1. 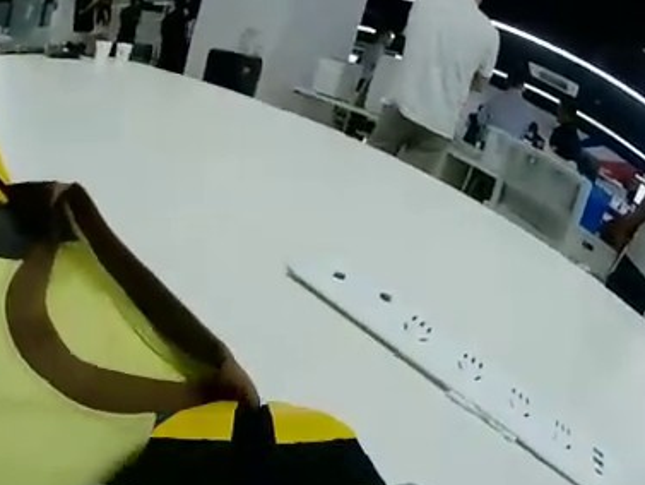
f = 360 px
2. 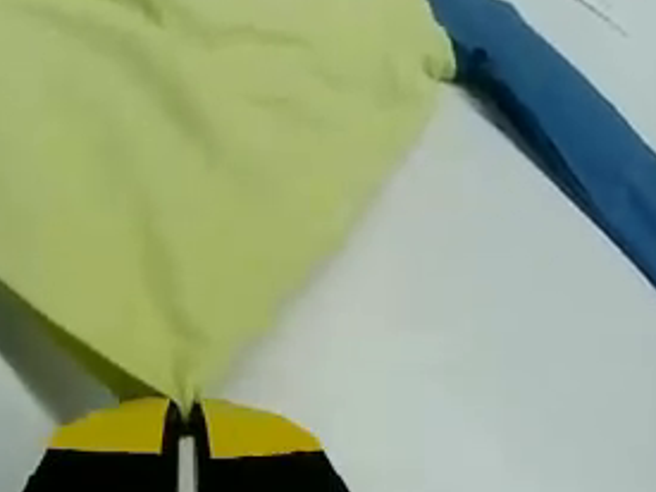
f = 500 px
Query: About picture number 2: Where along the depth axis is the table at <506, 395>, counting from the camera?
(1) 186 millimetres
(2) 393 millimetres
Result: 1
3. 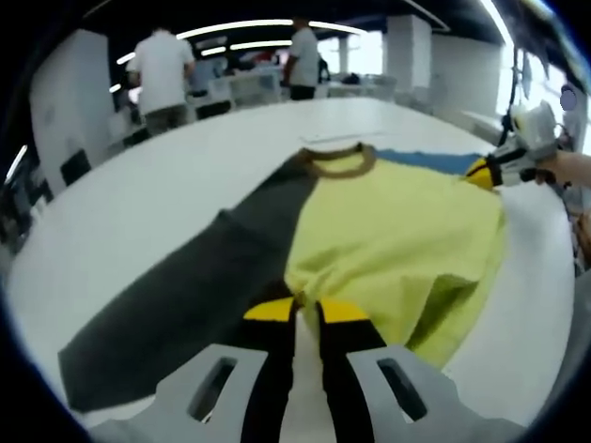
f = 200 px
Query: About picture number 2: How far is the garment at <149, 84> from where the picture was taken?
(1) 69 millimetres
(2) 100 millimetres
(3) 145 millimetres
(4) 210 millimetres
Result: 4
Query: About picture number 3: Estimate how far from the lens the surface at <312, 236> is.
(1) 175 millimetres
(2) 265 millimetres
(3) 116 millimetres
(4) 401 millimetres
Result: 1
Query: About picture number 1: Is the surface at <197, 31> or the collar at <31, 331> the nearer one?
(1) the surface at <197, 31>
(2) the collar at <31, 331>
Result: 2
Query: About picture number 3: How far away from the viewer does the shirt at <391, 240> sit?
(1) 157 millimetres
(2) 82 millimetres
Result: 1
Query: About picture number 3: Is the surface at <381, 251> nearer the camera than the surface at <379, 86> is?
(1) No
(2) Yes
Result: 2
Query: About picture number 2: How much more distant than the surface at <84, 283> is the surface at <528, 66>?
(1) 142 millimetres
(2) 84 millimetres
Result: 1
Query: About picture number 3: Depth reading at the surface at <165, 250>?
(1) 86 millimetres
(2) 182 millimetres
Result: 2
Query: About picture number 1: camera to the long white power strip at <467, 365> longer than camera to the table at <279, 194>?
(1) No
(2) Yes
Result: 1
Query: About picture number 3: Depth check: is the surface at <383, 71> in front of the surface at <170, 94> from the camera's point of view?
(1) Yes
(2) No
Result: 2
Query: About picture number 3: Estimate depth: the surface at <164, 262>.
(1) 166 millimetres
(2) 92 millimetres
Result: 1
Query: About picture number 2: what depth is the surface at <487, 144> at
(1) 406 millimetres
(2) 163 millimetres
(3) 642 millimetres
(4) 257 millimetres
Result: 4
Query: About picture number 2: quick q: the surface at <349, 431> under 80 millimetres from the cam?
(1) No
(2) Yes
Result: 1
